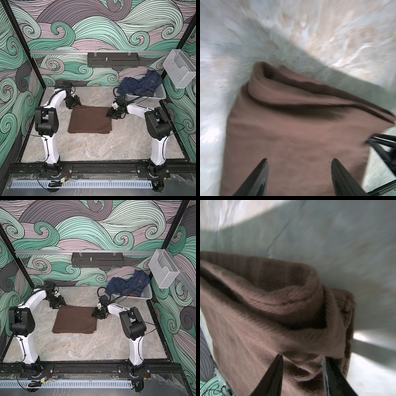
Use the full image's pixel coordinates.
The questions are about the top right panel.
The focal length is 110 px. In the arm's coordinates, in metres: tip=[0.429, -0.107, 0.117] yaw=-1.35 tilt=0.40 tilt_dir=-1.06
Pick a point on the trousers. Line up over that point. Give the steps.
Trousers: pixel (298, 132)
Spot straight below the gripper: (277, 117)
Offset right in the picture: about 0.033 m
Offset up in the picture: about -0.035 m
Picture right, in the arm's axes = (cos(yaw), sin(yaw)) = (cos(-1.35), sin(-1.35)) = (0.219, -0.976)
Picture up, in the arm's axes = (-sin(yaw), cos(yaw)) = (0.976, 0.219)
Move = offset right * picture right + offset up * picture up = 0.033 * (0.219, -0.976) + (-0.035) * (0.976, 0.219) = (-0.027, -0.040) m
Target = tip + move = (0.429, -0.107) + (-0.027, -0.040) = (0.402, -0.147) m
Distance to move = sqrt((-0.027)^2 + (-0.040)^2) = 0.048 m
Lined up to begin with (within 0.02 m)? 0.048 >= 0.02, so no
